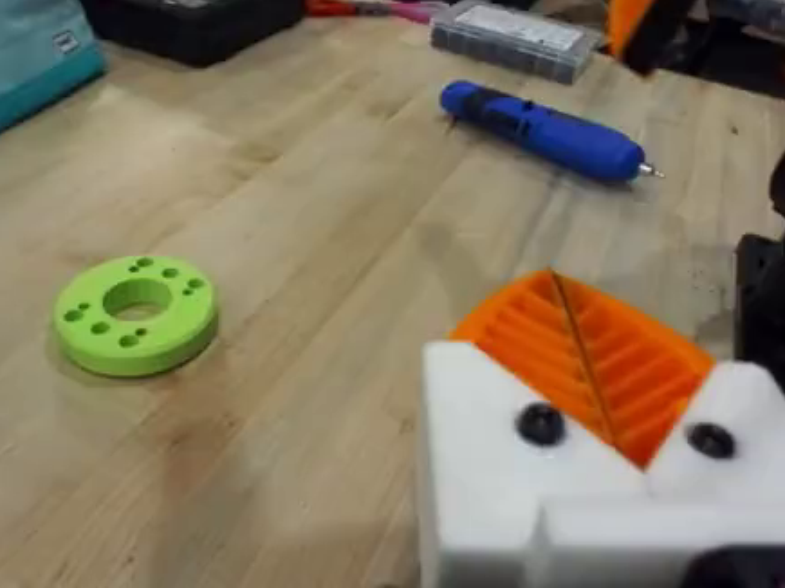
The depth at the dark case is 0.67 m.
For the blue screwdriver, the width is 0.04 m.
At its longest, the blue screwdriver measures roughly 0.22 m.
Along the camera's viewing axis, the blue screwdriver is 0.60 m out.
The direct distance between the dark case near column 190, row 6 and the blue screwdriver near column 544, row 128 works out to 0.38 m.
